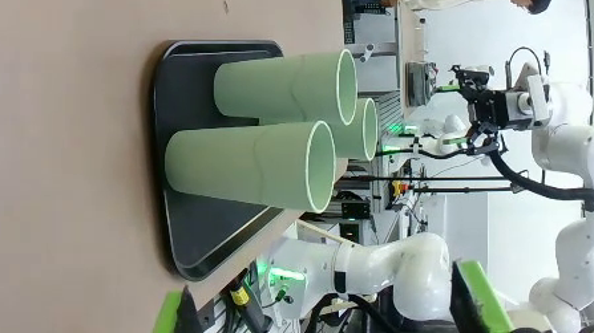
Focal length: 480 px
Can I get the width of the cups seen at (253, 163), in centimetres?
7.1

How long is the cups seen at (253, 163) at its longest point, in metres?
0.171

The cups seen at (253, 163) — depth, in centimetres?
41.9

